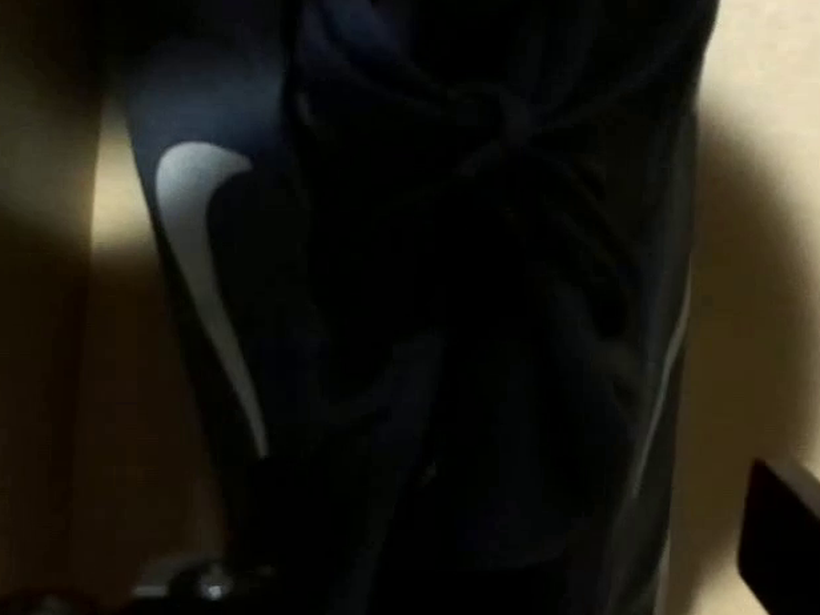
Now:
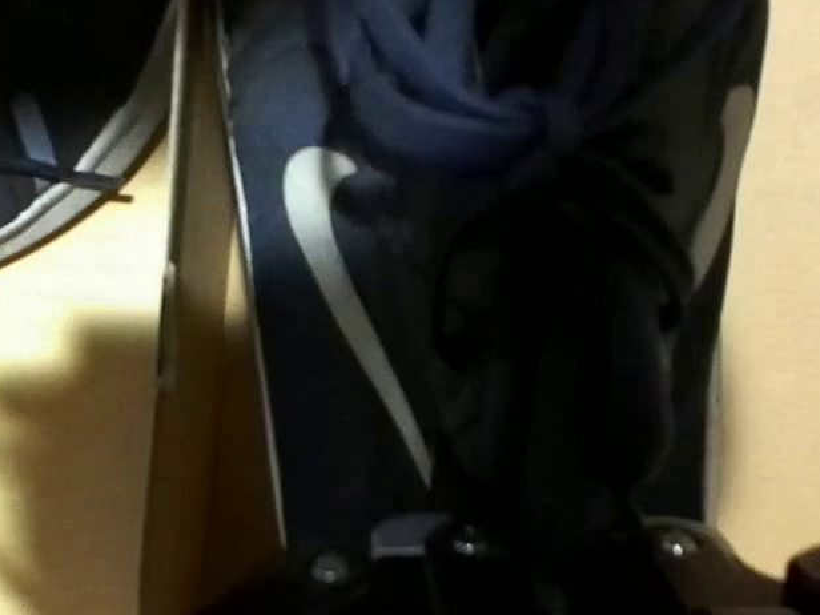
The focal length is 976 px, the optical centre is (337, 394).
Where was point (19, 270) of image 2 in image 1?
out of view
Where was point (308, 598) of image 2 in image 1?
on the gripper
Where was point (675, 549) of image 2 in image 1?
on the gripper
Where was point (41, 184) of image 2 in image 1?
out of view
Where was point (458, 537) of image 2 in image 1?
on the gripper
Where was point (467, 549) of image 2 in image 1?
on the gripper
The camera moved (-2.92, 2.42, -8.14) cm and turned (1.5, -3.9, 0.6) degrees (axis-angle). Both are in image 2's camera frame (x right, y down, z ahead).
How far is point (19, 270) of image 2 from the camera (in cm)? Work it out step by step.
In image 1: out of view, so can't triangulate
Depth ≈ 32.1 cm
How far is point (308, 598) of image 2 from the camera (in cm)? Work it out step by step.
In image 1: it moves with the camera, so can't triangulate
Depth ≈ 11.4 cm
